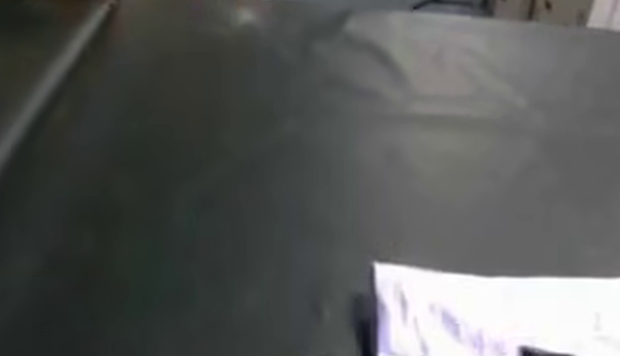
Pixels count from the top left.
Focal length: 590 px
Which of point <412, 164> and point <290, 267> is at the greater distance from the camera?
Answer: Point <412, 164>.
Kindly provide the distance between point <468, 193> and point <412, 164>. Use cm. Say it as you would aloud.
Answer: Five centimetres.
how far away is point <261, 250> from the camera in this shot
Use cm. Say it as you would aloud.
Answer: Thirty-five centimetres.
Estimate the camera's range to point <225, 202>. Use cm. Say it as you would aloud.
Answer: Thirty-eight centimetres.
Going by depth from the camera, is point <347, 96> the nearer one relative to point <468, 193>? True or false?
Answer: False.
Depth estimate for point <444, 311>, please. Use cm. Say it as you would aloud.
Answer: Twenty-nine centimetres.
